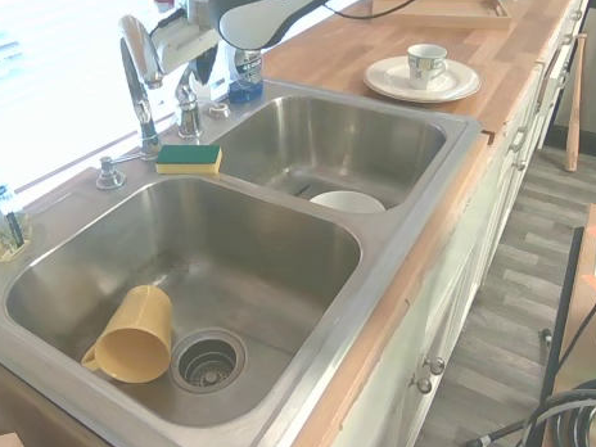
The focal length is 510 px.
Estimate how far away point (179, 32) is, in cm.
72.5
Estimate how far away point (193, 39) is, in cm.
76.5
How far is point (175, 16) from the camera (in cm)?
71.4
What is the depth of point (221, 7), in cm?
59.5
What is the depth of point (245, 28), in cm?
60.0
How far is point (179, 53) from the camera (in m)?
0.759
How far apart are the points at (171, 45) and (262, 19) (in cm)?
19.7
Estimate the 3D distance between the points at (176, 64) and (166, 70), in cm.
2.0
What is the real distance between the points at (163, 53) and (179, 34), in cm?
3.6
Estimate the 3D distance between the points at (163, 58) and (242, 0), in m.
0.207
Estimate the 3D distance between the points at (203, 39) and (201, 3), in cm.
9.0
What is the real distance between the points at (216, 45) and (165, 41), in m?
0.132
